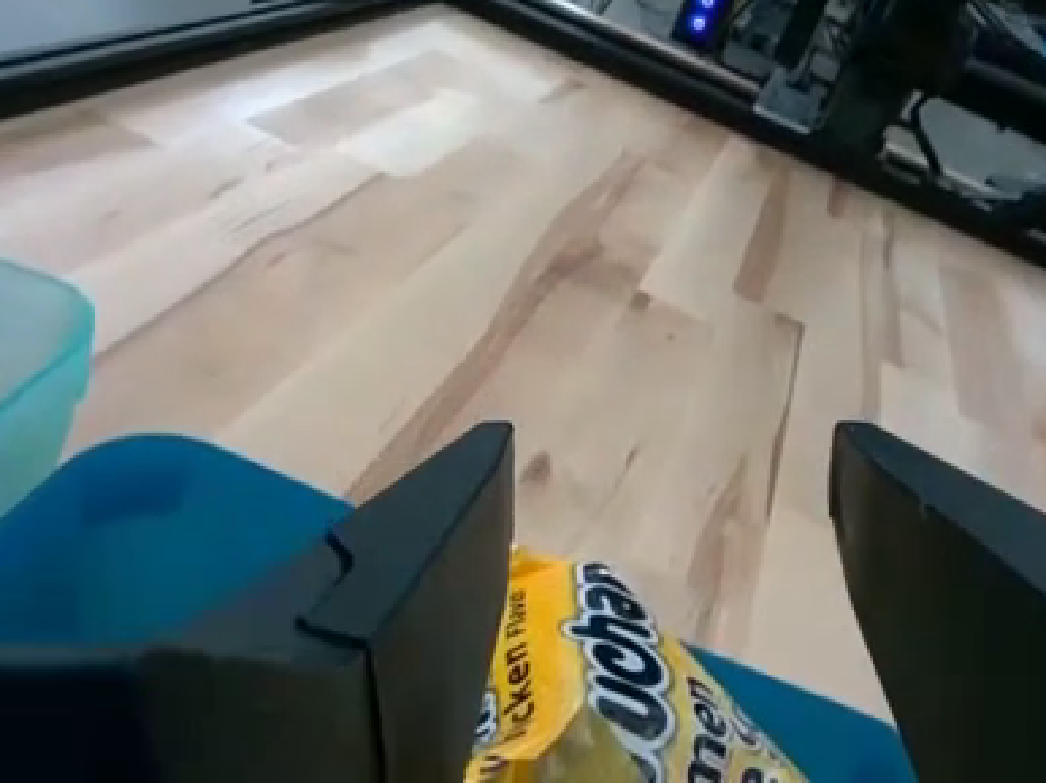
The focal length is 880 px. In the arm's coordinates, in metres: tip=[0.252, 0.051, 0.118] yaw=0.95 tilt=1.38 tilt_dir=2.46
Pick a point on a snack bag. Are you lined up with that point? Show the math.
Snack bag: pixel (608, 711)
Spot straight below the gripper: (568, 681)
Offset right in the picture: about 0.007 m
Offset up in the picture: about -0.004 m
Picture right, in the arm's axes = (cos(yaw), sin(yaw)) = (cos(0.95), sin(0.95)) = (0.582, 0.813)
Picture up, in the arm's axes = (-sin(yaw), cos(yaw)) = (-0.813, 0.582)
Move = offset right * picture right + offset up * picture up = 0.007 * (0.582, 0.813) + (-0.004) * (-0.813, 0.582) = (0.007, 0.003) m
Goal = tip + move = (0.252, 0.051) + (0.007, 0.003) = (0.259, 0.054) m
Length of the move = sqrt(0.007^2 + 0.003^2) = 0.008 m
Lined up (within 0.02 m)? 0.008 < 0.02, so yes
